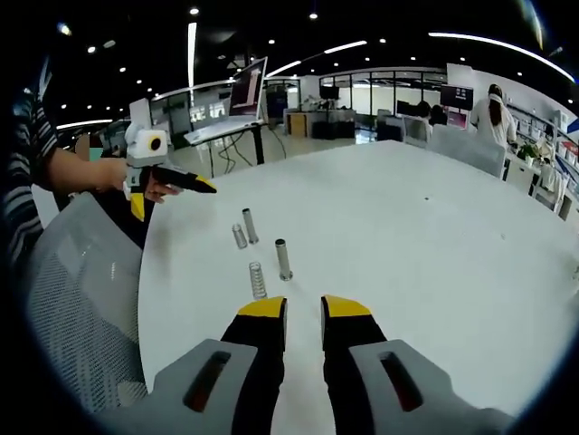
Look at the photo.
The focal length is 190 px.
Find the distance between pixel (186, 74) and the camera.
350 centimetres
Distance of pixel (423, 140) relative to pixel (186, 74)?
565 centimetres
If I'm looking through this camera, how far away is pixel (302, 196)?
42 centimetres
What's the range from the camera to pixel (331, 213)?
36 centimetres
